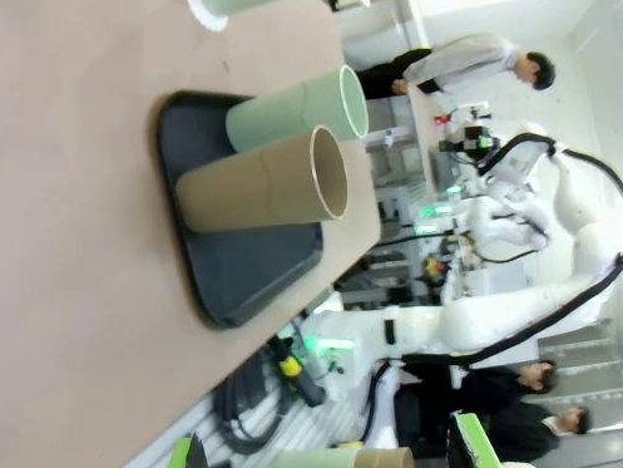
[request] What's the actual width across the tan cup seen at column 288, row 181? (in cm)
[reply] Looks like 7.2 centimetres.
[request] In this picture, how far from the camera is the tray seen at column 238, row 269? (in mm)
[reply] It's about 535 millimetres away.
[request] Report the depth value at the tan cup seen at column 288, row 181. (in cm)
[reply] About 37.9 centimetres.
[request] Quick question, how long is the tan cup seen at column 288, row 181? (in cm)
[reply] Maybe 16.9 centimetres.
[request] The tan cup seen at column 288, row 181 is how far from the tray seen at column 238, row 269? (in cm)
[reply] Roughly 18.4 centimetres in a straight line.
